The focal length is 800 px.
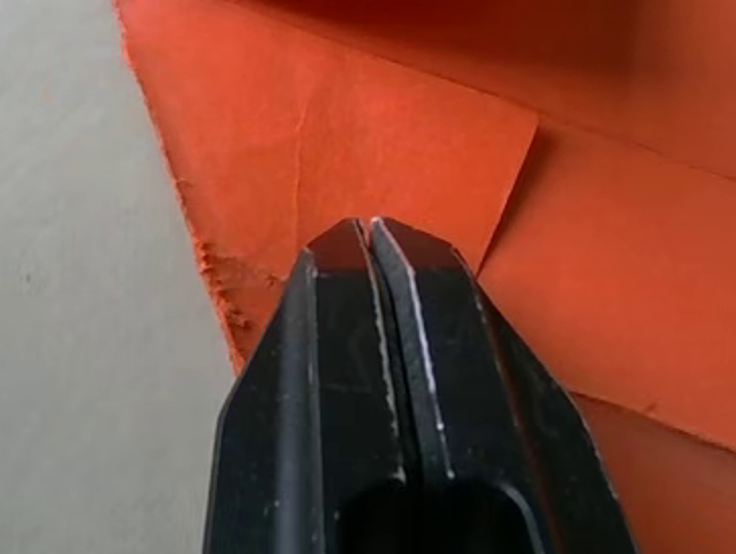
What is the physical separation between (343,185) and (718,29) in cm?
5.7

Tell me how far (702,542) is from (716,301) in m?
0.03

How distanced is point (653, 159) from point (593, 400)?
3.4 cm

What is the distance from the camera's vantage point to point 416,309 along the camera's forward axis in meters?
0.07

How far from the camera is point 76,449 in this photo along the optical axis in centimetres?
9.6

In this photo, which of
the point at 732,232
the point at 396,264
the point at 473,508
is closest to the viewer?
the point at 473,508

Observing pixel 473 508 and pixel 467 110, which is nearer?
pixel 473 508

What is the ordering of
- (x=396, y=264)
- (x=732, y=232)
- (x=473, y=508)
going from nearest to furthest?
(x=473, y=508) → (x=396, y=264) → (x=732, y=232)

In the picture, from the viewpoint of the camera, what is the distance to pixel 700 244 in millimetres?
102

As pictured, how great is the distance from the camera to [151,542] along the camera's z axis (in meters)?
0.09

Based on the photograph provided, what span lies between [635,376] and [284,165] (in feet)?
0.17

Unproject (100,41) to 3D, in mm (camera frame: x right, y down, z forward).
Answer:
(-39, -34, 112)

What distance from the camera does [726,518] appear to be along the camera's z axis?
0.298 feet

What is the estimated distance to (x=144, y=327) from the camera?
0.10 meters

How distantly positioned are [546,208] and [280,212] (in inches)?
1.34

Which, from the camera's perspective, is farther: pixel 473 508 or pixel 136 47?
pixel 136 47

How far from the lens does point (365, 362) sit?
0.222 feet

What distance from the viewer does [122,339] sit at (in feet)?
0.33

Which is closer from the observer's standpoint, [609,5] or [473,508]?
[473,508]

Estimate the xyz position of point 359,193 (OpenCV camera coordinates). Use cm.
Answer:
(-0.1, -1.1, 10.5)

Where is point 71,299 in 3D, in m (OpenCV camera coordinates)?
(-0.038, 0.003, 0.101)

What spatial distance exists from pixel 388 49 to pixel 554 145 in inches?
1.06

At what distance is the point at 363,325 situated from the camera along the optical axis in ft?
0.23
